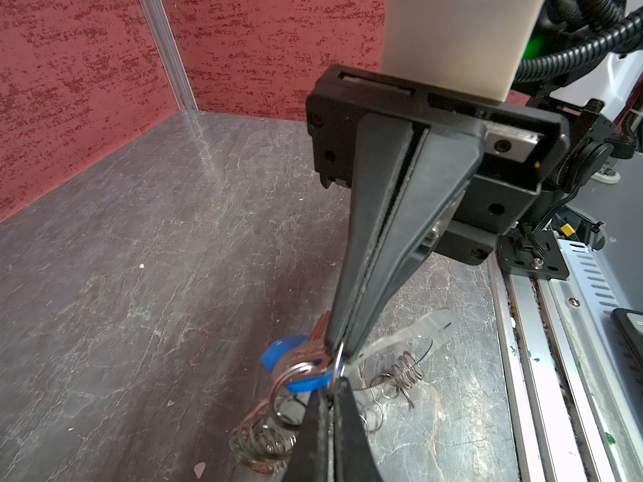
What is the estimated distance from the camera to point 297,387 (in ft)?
0.29

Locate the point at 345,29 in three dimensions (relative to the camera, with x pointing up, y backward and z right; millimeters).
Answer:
(410, -556, 51)

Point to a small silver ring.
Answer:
[294, 370]

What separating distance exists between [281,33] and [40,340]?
64.2 cm

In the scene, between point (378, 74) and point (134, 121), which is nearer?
point (378, 74)

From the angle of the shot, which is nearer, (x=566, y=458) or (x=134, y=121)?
(x=566, y=458)

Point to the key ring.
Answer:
(340,364)

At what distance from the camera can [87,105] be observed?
0.55m

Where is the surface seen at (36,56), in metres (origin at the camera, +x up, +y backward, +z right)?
(0.289, -0.466, -0.473)

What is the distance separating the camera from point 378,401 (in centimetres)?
23.5

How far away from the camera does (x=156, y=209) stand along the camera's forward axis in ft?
1.45

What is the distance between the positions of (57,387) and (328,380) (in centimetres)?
31.5

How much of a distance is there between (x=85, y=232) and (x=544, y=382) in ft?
1.93

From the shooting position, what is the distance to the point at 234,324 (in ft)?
0.96

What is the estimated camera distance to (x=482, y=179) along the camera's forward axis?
0.357ft

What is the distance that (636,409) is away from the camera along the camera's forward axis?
21.5 centimetres

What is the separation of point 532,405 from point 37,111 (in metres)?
0.79

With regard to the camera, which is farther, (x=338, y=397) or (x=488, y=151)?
(x=488, y=151)

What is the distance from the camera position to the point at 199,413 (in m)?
0.24
